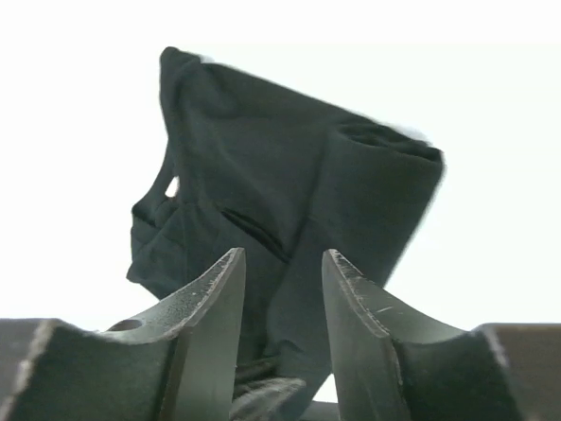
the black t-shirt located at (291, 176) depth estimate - 27.0 centimeters
